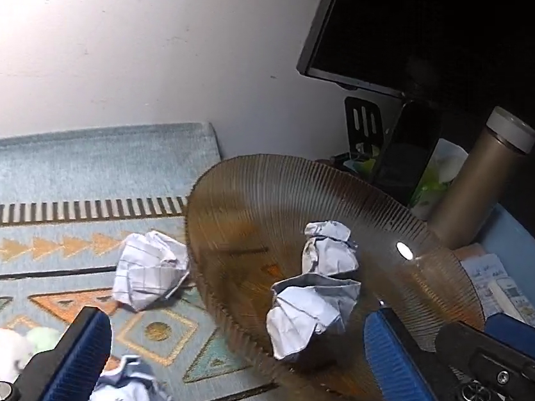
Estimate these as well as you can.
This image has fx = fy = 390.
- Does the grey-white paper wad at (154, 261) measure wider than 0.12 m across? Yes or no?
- No
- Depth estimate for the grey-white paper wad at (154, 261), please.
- Roughly 29.1 cm
